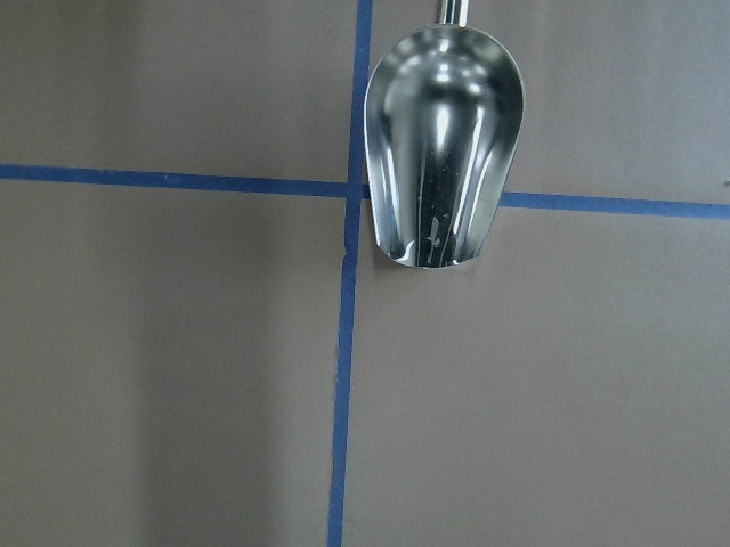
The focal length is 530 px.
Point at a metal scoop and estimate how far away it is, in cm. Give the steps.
Position in the image: (443, 147)
Edge pixels: (364, 133), (518, 133)
Size in pixels = 518 − 364 = 154 px
Actual size ≈ 9.4 cm
Distance = focal length × actual size / size in pixels = 530 × 9.4 / 154 = 32.4 cm
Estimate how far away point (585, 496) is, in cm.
36.3
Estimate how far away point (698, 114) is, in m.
0.360
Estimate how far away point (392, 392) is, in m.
0.358
